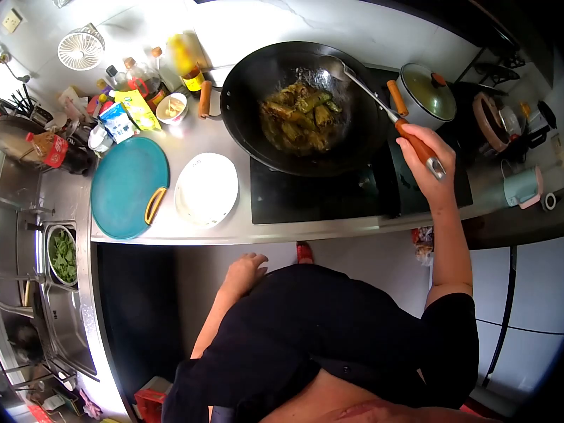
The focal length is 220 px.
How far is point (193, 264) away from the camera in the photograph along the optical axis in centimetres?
111.8

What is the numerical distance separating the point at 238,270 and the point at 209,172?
11.03 inches

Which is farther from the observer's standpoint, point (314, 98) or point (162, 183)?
point (162, 183)

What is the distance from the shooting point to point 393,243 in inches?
50.56

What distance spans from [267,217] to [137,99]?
20.72 inches

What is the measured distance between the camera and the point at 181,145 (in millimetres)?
631

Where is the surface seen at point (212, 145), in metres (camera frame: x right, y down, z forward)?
(-0.227, -0.216, 0.661)

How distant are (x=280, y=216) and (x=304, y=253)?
771 mm

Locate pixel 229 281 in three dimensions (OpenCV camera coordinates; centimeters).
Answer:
(-11.5, 15.7, 45.4)

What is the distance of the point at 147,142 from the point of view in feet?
1.971

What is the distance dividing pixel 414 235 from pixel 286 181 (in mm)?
1180

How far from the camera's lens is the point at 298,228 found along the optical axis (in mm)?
593

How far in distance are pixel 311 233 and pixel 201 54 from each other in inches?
25.77

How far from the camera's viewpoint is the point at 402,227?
592 millimetres

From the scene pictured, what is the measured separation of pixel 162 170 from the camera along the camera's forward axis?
0.588m

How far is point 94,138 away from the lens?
52.5cm

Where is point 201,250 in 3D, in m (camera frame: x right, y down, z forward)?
(-0.425, 0.212, 1.089)

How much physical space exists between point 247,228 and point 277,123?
11.40 inches

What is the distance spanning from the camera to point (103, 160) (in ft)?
1.950
